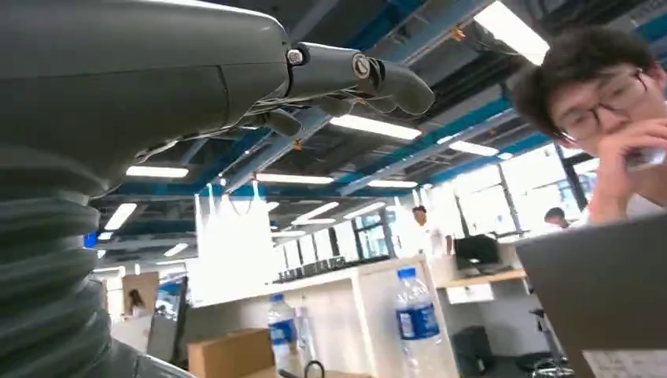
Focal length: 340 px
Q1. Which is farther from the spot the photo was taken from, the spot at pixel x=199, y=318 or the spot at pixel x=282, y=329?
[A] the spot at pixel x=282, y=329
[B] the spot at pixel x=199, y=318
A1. [B]

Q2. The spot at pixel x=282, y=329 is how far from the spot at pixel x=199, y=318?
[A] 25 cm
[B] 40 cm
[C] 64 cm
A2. [C]

